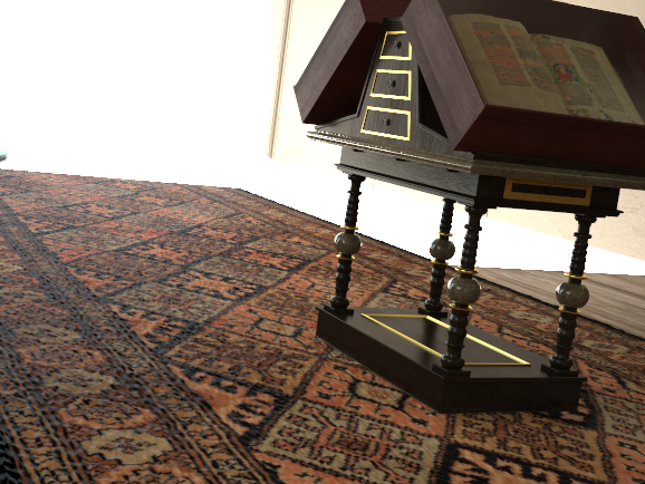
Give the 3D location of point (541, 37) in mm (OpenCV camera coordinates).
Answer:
(990, -927, 4524)

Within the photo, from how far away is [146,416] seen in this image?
3962mm

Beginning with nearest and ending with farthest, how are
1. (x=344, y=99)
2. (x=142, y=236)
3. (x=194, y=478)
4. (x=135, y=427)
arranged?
(x=194, y=478)
(x=135, y=427)
(x=344, y=99)
(x=142, y=236)

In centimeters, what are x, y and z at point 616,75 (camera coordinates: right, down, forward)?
(134, -76, 458)

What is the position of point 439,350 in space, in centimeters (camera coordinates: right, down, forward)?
(58, 55, 501)

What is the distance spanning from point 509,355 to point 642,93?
145 cm

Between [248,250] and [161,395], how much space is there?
14.0ft

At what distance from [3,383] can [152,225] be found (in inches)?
200

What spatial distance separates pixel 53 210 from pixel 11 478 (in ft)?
21.1

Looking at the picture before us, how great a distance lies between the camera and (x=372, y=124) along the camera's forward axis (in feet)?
16.5

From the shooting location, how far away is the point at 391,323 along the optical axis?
5481 mm

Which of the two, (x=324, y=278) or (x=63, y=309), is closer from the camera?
(x=63, y=309)

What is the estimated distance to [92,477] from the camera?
10.8 ft

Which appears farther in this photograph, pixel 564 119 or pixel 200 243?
pixel 200 243

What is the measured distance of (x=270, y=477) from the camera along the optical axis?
3514 mm

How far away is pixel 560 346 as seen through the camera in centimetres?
486

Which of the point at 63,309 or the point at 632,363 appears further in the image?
the point at 632,363

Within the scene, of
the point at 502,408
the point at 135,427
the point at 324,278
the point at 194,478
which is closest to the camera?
the point at 194,478

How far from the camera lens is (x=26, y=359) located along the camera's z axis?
4501 millimetres

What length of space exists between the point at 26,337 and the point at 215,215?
5.65 m

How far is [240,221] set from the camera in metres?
10.3

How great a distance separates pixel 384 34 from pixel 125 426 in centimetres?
236

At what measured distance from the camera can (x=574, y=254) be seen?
15.8 ft
